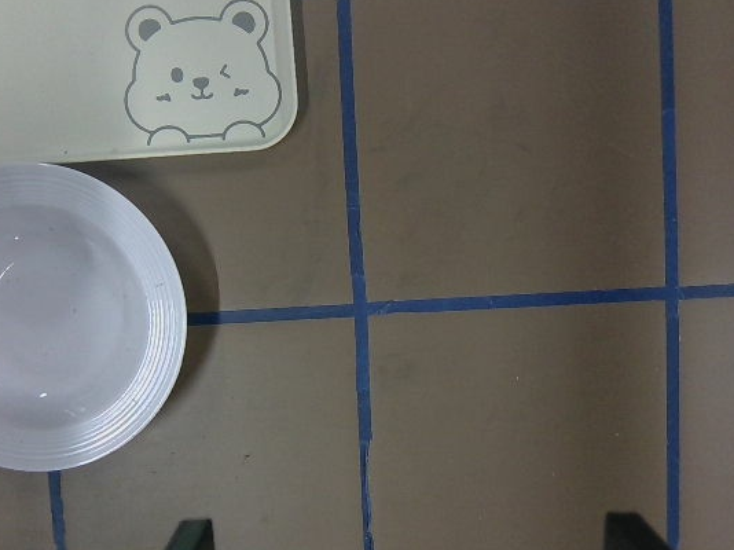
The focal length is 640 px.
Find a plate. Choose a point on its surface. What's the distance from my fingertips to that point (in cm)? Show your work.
Where the fingertips would meet: pixel (404, 530), depth ≈ 16.0 cm
Plate: pixel (50, 278), depth ≈ 48.3 cm
Ahead = object depth - fingertip depth = 48.3 - 16.0 = 32.3 cm
Right of the fingertips ≈ -24.4 cm
Down from the fingertips ≈ -7.4 cm
Distance = √(ahead² + right² + down²) = √(32.3² + (-24.4)² + (-7.4)²) = 41.2 cm
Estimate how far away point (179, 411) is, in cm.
49.6
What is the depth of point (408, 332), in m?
0.490
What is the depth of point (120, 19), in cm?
47.0
